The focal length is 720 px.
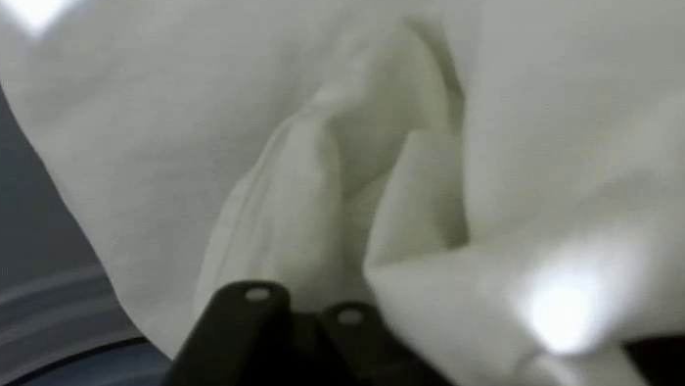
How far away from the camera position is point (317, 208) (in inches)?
5.92

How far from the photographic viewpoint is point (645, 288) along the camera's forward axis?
10.6cm

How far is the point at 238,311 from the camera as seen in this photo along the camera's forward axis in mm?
124

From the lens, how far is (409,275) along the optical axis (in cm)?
11.8

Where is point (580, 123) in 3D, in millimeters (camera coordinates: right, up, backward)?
(41, 12, -121)

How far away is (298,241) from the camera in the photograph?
0.15 m

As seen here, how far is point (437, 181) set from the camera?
14.2cm

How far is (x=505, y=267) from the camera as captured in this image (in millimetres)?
111

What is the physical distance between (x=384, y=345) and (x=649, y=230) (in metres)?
0.04

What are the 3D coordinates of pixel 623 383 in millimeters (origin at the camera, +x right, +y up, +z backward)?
(40, -27, -101)

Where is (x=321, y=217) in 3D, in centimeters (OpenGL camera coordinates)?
(-0.4, -0.5, -15.0)

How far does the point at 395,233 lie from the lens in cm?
13.5

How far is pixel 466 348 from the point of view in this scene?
0.11 meters
